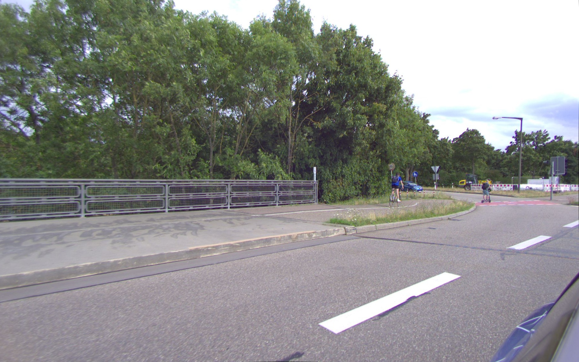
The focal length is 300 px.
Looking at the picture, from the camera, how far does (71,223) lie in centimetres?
703

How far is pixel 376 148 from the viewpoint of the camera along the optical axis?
65.4 ft

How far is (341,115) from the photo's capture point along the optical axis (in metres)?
13.0

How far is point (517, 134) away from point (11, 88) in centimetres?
7672

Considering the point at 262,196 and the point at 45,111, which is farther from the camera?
the point at 262,196

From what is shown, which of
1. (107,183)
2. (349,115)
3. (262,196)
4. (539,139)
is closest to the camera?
(107,183)

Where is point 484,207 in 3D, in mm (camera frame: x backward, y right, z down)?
(-17855, 11865, 1753)

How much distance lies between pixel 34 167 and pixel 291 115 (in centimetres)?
938

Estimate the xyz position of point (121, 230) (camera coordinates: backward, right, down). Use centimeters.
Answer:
(-655, -359, 110)

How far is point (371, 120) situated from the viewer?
14855mm

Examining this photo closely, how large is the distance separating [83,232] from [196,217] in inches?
111

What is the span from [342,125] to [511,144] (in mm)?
67202

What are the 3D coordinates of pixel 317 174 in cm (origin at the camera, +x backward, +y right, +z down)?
(-1482, 156, -16)

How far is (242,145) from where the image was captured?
14.5 metres

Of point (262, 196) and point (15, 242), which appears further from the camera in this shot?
point (262, 196)

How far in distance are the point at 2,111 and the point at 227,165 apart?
8.04 m

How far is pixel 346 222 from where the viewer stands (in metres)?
8.58

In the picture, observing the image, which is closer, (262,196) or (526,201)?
(262,196)

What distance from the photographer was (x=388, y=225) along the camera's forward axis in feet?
31.2

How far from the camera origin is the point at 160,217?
8.19 m

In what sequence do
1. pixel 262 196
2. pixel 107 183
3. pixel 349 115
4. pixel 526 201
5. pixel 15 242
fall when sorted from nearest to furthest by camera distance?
pixel 15 242 → pixel 107 183 → pixel 349 115 → pixel 262 196 → pixel 526 201

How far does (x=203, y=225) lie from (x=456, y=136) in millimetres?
82235

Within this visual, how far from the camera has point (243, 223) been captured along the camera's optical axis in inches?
309
